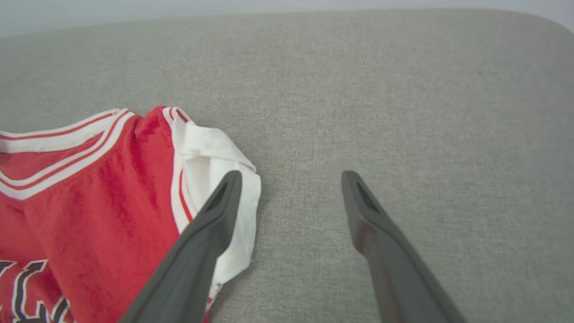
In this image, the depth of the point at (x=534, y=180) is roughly 180mm.
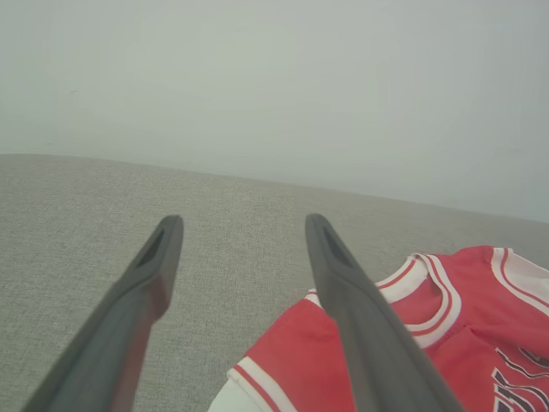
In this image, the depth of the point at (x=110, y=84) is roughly 531mm.
